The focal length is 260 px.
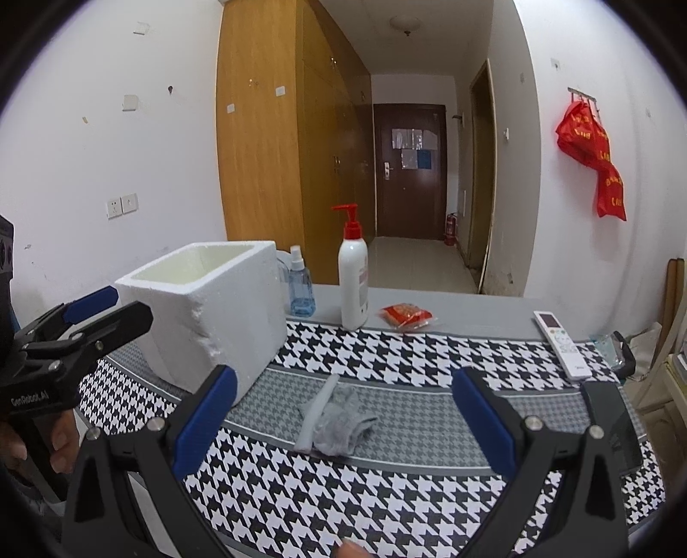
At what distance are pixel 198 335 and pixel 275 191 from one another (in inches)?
54.58

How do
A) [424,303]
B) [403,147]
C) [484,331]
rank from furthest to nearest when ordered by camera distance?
[403,147]
[424,303]
[484,331]

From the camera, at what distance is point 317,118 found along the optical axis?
145.5 centimetres

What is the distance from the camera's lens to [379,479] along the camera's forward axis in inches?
7.94

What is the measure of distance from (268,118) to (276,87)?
0.678 feet

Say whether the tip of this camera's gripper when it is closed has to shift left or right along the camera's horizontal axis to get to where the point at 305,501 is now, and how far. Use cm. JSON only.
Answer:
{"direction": "left", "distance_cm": 3.6}

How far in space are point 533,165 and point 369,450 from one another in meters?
1.44

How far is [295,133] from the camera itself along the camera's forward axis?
1.25m

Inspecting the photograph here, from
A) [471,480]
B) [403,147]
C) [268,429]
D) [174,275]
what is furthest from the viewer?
[403,147]

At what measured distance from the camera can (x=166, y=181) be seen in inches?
42.38

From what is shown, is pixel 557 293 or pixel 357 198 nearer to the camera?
pixel 557 293

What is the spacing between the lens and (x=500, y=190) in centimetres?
155.5

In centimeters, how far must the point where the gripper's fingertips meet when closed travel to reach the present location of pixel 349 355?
25.5

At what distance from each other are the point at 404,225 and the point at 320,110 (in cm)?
252.3

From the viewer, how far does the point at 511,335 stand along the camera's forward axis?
1.262ft

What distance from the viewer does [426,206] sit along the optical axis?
3555mm

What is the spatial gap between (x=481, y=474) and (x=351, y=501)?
12.8 centimetres

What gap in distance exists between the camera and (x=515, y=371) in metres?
0.31

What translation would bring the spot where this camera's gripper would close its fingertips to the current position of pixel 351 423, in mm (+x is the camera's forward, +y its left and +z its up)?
(100, -6, -88)

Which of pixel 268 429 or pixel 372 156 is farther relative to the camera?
pixel 372 156

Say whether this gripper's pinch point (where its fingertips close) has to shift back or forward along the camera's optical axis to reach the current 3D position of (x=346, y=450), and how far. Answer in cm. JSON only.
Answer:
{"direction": "forward", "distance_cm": 8.3}

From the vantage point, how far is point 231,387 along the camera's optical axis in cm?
10.0

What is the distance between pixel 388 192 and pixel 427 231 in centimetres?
82.1

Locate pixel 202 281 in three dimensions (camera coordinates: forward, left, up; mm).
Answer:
(232, 139, 11)

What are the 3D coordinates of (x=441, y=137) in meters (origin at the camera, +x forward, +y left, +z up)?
(3.048, -1.370, 2.178)

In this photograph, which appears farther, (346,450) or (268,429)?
(268,429)

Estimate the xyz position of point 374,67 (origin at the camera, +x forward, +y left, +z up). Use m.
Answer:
(2.589, -0.418, 3.068)
